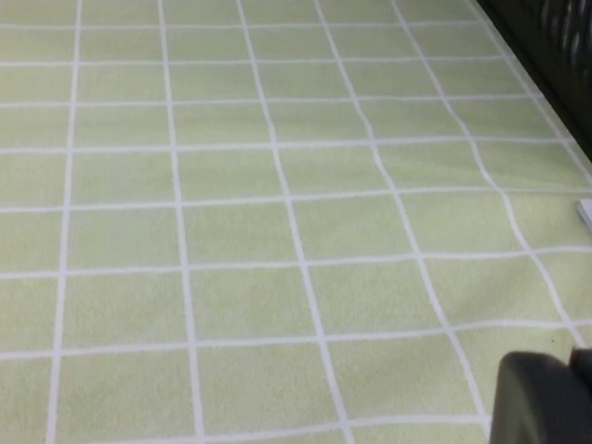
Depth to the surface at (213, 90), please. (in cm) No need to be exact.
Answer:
Around 44 centimeters.
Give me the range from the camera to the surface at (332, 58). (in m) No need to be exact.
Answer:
The camera is 0.48 meters from the surface at (332, 58).
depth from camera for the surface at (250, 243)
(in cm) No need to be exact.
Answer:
About 35 centimeters from the camera.
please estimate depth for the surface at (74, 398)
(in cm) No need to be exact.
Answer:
Around 29 centimeters.
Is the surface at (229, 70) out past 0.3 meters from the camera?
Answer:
Yes
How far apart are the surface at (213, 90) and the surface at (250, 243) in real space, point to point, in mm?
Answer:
I'd say 122 millimeters.
